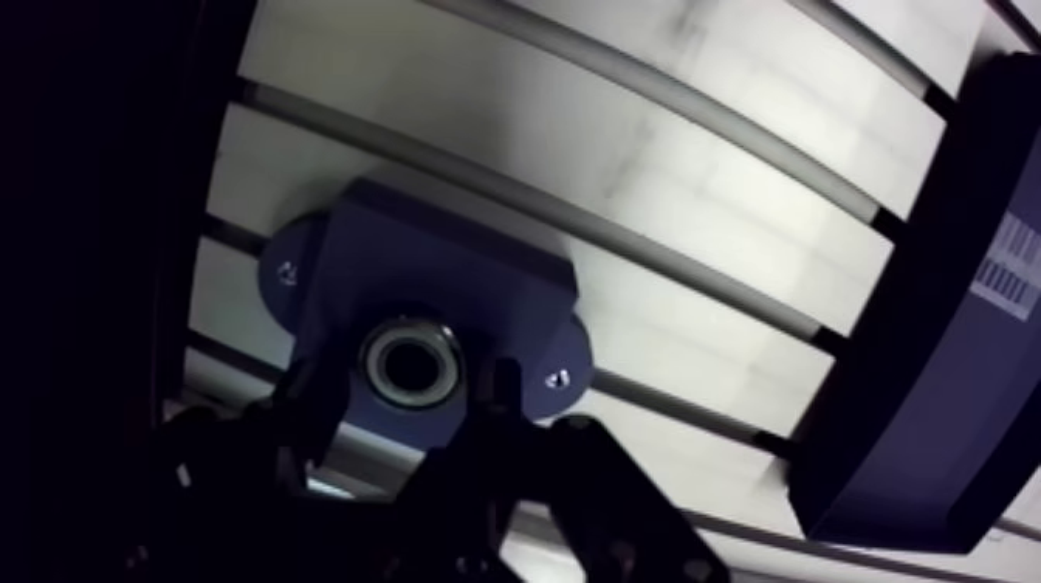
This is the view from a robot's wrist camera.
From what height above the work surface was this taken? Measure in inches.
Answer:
7.1 inches.
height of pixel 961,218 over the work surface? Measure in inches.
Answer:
0.7 inches.
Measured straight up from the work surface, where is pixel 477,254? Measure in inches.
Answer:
0.9 inches.
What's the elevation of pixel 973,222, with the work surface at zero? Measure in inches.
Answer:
0.9 inches.
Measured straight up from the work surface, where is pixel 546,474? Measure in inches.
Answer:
3.3 inches.
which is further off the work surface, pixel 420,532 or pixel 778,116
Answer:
Pixel 420,532.
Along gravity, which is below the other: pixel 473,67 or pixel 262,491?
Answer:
Pixel 473,67.
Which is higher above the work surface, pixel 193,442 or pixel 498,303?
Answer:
Pixel 193,442.
